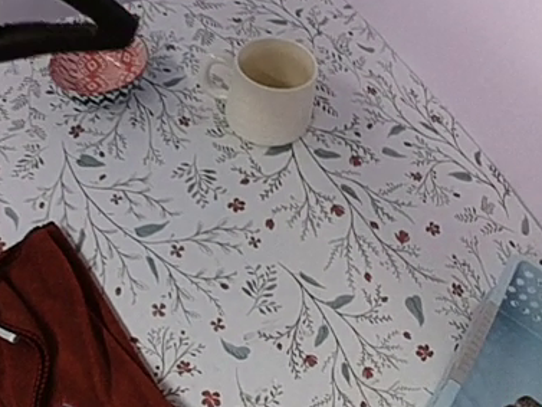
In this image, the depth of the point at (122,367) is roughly 37.7 centimeters.
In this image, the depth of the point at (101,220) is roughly 46.9 centimeters.
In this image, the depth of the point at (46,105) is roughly 54.4 centimeters.
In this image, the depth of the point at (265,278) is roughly 45.8 centimeters.
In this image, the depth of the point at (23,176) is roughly 48.4 centimeters.
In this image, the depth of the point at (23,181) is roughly 48.0 centimeters.
